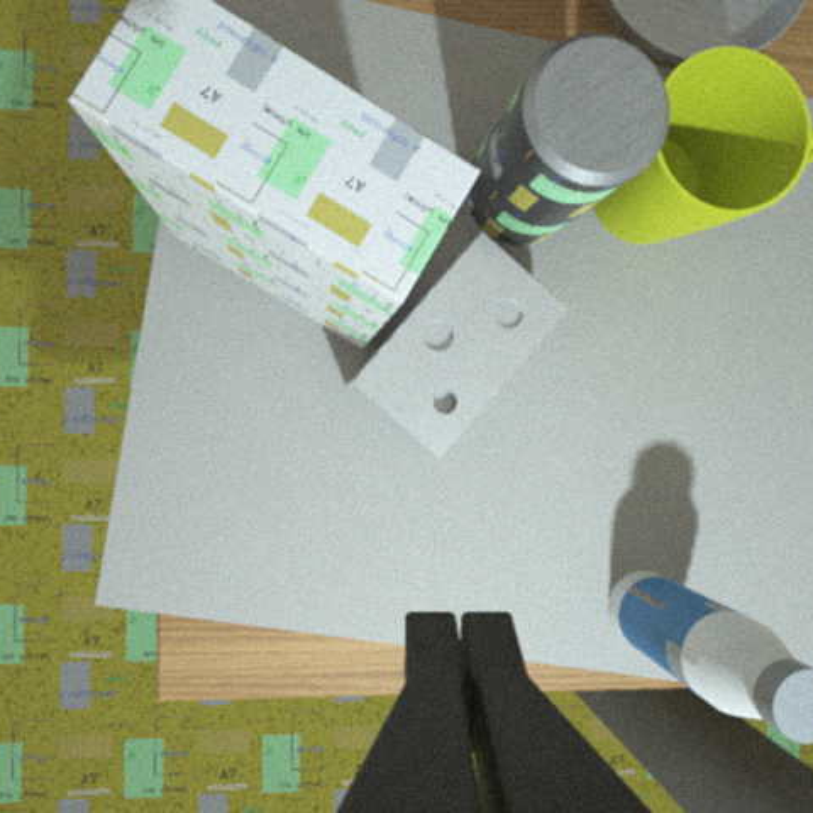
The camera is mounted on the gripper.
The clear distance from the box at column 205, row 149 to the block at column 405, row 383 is 0.7 centimetres.
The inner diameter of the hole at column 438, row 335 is 1.6 centimetres.
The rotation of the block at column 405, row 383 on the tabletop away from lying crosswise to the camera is 49°.
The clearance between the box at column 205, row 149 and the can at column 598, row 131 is 5.0 centimetres.
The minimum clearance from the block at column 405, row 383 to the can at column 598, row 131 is 1.8 centimetres.
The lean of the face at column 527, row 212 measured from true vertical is 0°.
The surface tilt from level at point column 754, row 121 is 86°.
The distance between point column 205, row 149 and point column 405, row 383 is 16.7 centimetres.
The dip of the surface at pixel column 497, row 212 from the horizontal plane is 90°.
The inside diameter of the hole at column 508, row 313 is 1.5 centimetres.
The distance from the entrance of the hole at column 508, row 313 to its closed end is 0.3 centimetres.
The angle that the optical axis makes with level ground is 82°.
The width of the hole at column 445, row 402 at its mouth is 1.2 centimetres.
